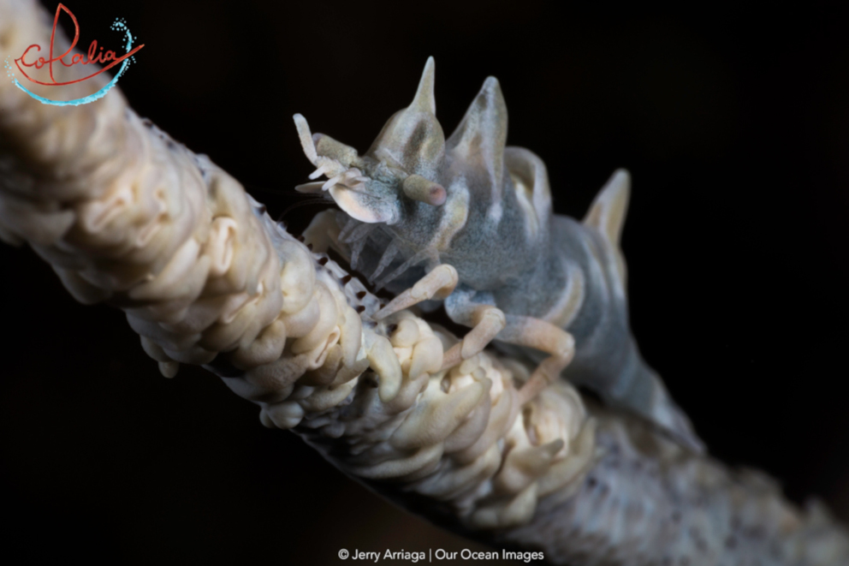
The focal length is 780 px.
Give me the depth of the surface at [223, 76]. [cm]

2.5 cm or so.

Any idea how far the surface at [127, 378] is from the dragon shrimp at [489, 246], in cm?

Straight line: 1.3 cm.

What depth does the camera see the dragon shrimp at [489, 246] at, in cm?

The depth is 2.2 cm.

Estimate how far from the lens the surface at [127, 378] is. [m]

The depth is 0.027 m.

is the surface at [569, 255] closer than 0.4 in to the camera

no

